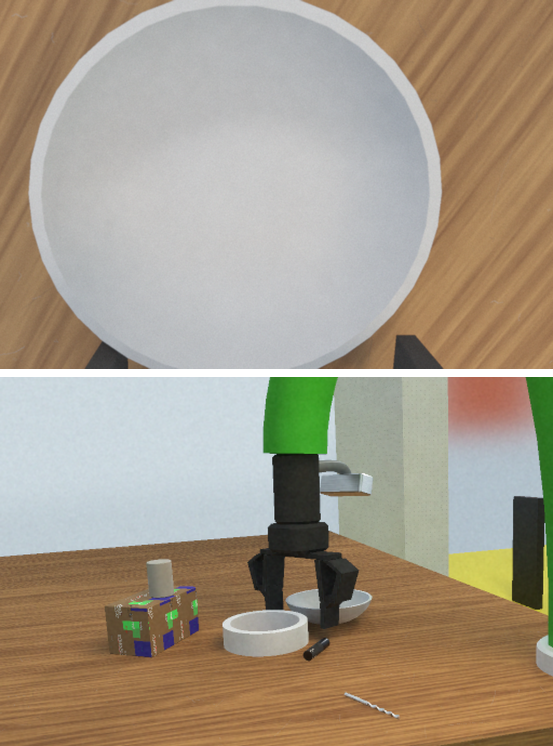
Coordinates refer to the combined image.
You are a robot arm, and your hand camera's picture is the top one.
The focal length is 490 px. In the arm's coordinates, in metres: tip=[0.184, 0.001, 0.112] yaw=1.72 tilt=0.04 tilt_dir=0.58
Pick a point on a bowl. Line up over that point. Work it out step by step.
Bowl: pixel (235, 186)
Spot straight below the gripper: (257, 342)
Offset right in the image ≈ -0.008 m
Offset up in the image ≈ 0.056 m
Image right, in the arm's axes = (cos(yaw), sin(yaw)) = (cos(1.72), sin(1.72)) = (-0.149, 0.989)
Image up, in the arm's axes = (-sin(yaw), cos(yaw)) = (-0.989, -0.149)
Move = offset right * image right + offset up * image up = -0.008 * (-0.149, 0.989) + 0.056 * (-0.989, -0.149) = (-0.054, -0.016) m
Goal = tip + move = (0.184, 0.001) + (-0.054, -0.016) = (0.130, -0.015) m
Distance to move = sqrt((-0.054)^2 + (-0.016)^2) = 0.056 m
Lined up before moving (within 0.02 m)? 0.056 >= 0.02, so no
